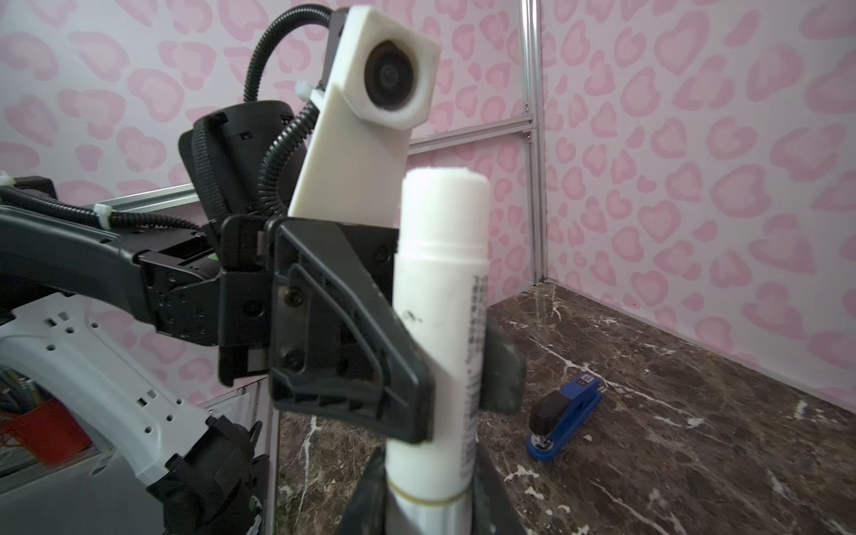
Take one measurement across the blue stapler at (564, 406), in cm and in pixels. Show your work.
Real span ≈ 14.9 cm
Edge pixels: (528, 453), (591, 373)
Span in pixels = √((591 − 528)² + (453 − 373)²) = 102 px
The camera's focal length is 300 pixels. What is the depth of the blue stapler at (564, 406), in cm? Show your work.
Depth = focal length × real span ÷ span in pixels = 300 × 14.9 ÷ 102 = 43.8 cm
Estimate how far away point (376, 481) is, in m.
0.075
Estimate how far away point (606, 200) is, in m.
0.651
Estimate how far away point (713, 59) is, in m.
0.442
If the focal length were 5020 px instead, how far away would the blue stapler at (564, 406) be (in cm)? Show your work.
Depth = focal length × real span ÷ span in pixels = 5020 × 14.9 ÷ 102 = 733.3 cm
